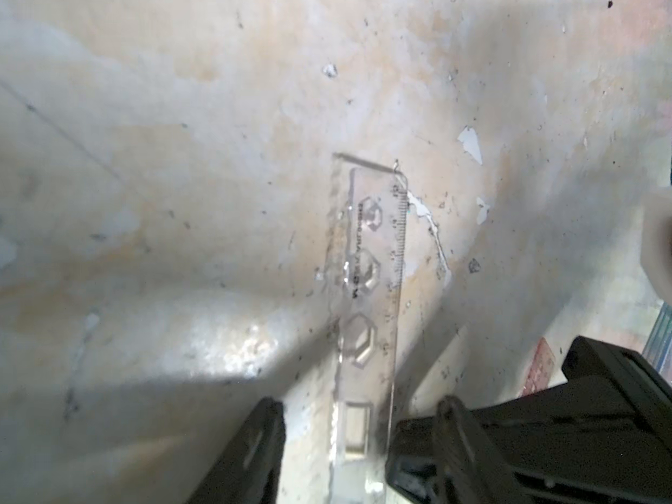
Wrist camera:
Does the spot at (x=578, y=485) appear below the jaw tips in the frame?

Yep.

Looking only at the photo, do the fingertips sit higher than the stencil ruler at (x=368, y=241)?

Nope.

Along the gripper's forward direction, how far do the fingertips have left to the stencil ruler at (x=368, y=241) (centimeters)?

About 2.7 cm along the axis.

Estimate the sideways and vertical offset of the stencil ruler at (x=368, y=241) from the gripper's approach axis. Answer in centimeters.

Move the gripper 0.1 cm to the right and 3.3 cm up.

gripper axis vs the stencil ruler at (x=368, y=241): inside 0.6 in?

nope

